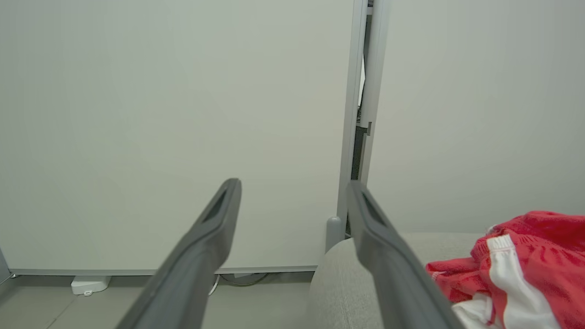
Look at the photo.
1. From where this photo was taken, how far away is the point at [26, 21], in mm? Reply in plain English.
Its depth is about 553 millimeters.
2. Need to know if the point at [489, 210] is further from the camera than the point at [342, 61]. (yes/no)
yes
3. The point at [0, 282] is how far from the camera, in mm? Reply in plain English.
It's 714 millimeters away.
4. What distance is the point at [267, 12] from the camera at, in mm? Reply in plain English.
About 577 millimeters.
